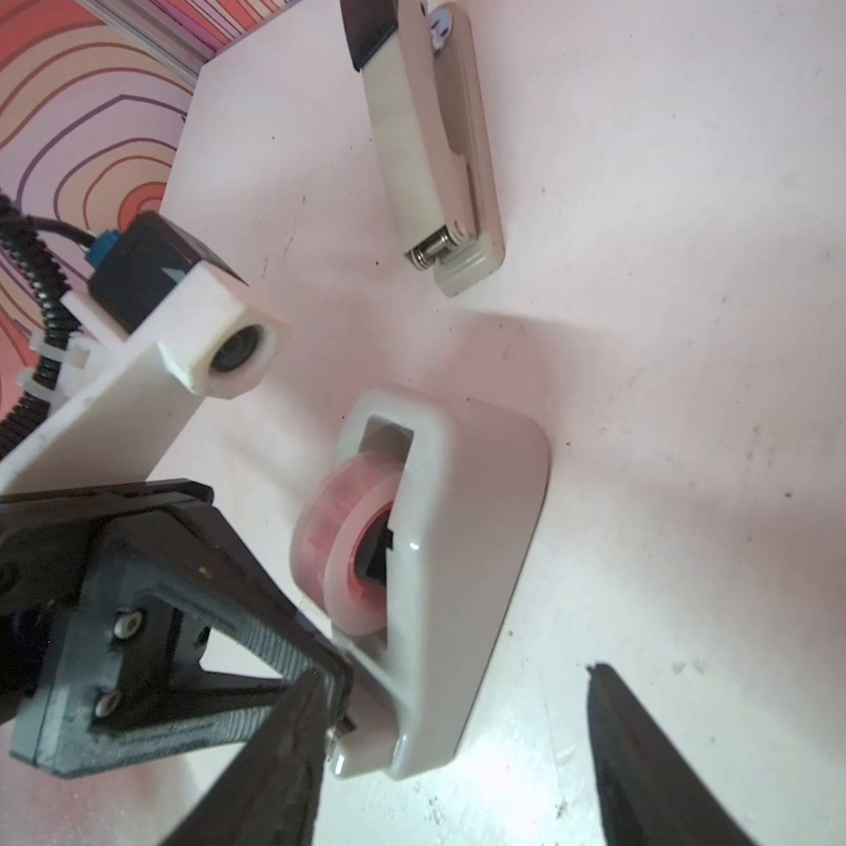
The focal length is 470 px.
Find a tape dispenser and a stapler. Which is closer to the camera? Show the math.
Tape dispenser: pixel (466, 526), depth ~ 14.5 cm
Stapler: pixel (434, 160), depth ~ 18.4 cm
Comparison: 14.5 < 18.4
Closer to the camera: tape dispenser
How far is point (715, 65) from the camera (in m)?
0.15
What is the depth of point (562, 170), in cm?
18.5
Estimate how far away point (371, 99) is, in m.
0.20
